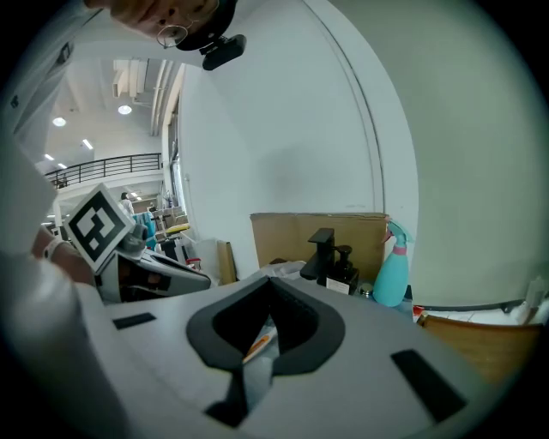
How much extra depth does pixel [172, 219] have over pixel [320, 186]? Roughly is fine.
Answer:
Relative to pixel [320, 186], pixel [172, 219] is further back by 181 centimetres.
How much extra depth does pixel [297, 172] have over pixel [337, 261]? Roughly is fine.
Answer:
Relative to pixel [337, 261], pixel [297, 172] is further back by 16 centimetres.
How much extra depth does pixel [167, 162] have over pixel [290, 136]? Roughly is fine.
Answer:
Relative to pixel [290, 136], pixel [167, 162] is further back by 328 centimetres.
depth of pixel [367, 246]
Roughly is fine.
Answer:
Seen from the camera, pixel [367, 246] lies at a depth of 33 centimetres.
